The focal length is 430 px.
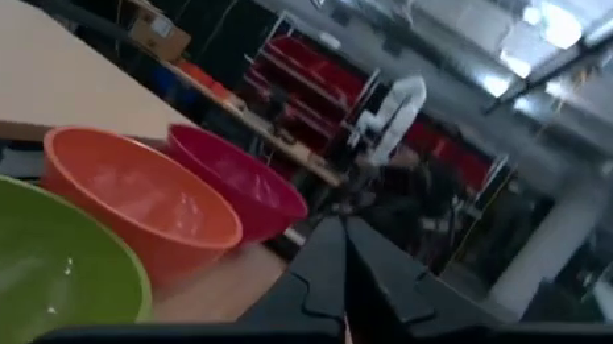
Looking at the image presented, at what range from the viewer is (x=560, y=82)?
13.094 ft

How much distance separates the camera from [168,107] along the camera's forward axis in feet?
3.753

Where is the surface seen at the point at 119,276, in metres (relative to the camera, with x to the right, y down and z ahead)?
(-0.139, 0.077, 0.319)

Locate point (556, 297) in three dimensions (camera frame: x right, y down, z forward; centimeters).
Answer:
(97.4, 48.7, 164.4)

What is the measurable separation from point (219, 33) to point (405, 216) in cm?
410.1

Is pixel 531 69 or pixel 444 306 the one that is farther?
pixel 531 69

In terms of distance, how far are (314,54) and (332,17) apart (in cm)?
59.1

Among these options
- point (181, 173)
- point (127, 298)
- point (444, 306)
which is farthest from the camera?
point (181, 173)

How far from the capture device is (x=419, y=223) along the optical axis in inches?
22.85

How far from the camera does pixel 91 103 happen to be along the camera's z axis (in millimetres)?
775

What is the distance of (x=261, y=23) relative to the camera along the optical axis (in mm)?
4316

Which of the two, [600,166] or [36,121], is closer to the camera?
[36,121]

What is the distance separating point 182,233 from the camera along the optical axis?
0.502 meters

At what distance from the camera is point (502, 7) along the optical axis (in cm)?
379.0

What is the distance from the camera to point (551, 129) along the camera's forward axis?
4.255 meters

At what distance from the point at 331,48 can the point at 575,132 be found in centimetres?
258.8

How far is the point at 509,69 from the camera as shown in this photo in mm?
4114

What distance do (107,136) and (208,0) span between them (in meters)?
4.224

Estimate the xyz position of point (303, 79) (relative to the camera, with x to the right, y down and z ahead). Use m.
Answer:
(-0.025, -0.893, 4.120)

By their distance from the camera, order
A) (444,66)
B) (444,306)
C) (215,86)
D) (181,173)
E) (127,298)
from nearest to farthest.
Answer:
(444,306) → (127,298) → (181,173) → (215,86) → (444,66)

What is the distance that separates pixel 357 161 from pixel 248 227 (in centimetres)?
254.9

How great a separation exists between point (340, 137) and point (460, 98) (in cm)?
140.7
